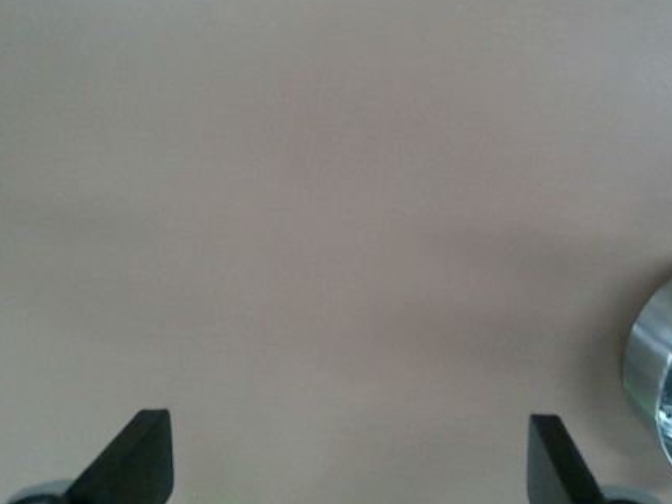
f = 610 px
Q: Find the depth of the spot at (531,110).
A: 52.9 cm
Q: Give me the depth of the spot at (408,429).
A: 64.3 cm
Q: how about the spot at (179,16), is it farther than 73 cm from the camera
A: No
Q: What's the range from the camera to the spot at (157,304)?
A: 60.6 cm
